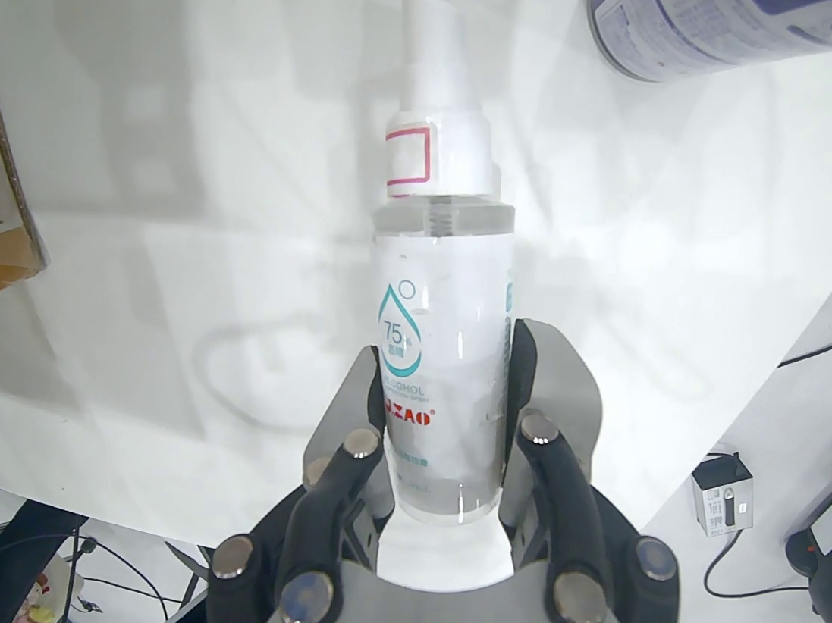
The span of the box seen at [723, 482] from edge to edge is 141 mm.
